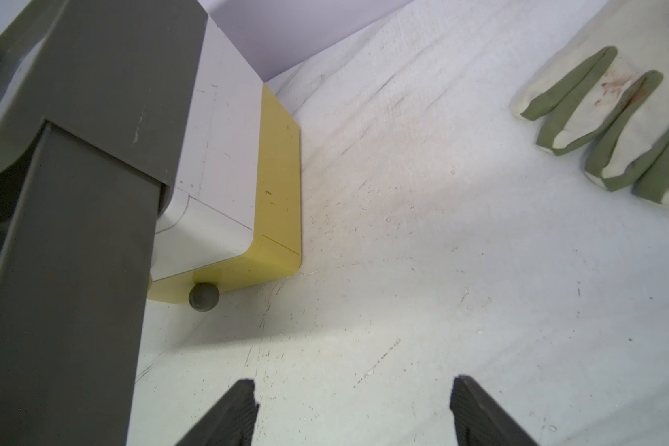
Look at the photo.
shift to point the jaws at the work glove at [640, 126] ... right: 21 cm, up: 7 cm
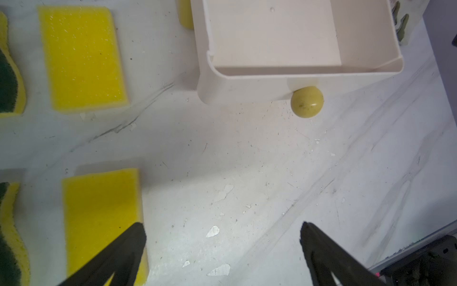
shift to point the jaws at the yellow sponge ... left: 16 cm, up: 8 cm
